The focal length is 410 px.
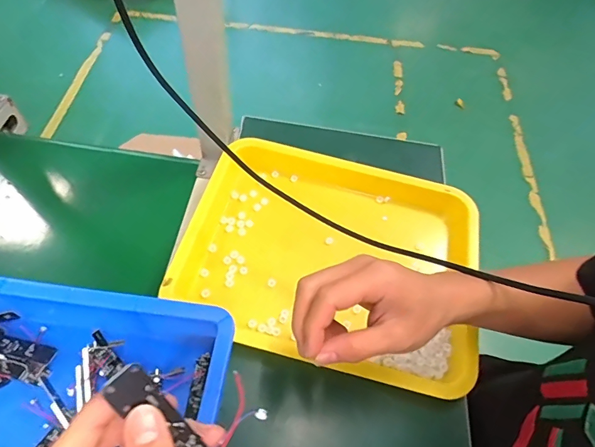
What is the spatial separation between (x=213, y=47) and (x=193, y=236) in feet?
0.691

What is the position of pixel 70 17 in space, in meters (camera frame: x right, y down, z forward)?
(-1.235, -1.122, 2.217)

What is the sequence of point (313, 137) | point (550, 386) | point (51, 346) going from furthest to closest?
1. point (313, 137)
2. point (51, 346)
3. point (550, 386)

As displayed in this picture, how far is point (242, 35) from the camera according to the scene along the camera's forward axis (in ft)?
6.440

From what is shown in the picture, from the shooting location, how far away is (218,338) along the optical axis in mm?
359

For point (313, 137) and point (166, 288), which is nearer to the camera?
point (166, 288)

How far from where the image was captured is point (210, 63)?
0.429 metres

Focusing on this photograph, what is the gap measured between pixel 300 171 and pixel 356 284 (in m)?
0.292

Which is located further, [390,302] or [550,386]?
[550,386]

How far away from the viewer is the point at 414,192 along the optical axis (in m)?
0.525

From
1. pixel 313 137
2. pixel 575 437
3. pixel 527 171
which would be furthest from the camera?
pixel 527 171

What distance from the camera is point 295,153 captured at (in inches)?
20.85

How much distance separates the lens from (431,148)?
23.87 inches

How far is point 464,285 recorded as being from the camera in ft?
1.084

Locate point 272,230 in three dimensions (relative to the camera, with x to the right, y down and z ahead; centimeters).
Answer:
(-3.1, 0.9, 50.2)

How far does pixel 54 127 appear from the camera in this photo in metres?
1.661

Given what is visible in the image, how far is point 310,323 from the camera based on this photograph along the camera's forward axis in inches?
10.87

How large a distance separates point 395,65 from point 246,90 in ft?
2.450

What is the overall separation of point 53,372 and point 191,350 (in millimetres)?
132

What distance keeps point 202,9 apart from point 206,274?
0.885ft

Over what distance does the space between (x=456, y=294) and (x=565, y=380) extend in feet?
0.321

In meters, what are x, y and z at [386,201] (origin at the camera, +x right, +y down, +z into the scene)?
(0.118, -0.029, 0.537)

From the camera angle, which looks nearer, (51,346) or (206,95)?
(51,346)
